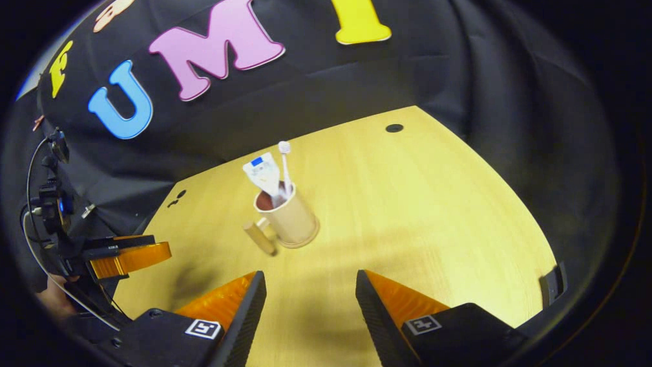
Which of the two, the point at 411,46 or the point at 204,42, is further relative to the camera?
the point at 411,46

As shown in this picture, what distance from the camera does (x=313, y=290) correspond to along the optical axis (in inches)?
11.25

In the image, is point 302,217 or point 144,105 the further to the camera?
point 144,105

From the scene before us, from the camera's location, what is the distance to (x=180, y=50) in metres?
0.381

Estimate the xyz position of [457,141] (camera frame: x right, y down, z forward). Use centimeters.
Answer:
(34.3, -12.2, 45.2)

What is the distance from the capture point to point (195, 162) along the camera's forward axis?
750 millimetres

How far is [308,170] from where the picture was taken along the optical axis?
1.838 ft

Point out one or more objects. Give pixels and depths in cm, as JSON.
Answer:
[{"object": "cup", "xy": [293, 222], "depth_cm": 34.0}]

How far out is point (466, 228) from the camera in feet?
0.913

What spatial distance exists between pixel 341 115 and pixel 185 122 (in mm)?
561

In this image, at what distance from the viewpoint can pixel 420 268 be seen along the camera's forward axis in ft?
0.848

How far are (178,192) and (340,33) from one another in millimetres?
943

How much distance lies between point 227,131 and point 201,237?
0.430 meters

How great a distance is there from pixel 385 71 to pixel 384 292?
2.223ft

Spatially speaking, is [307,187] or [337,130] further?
[337,130]

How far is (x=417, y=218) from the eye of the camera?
334 mm

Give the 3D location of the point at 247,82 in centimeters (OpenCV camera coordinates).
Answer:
(-23.2, -35.4, 53.5)

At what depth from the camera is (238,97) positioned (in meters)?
0.569
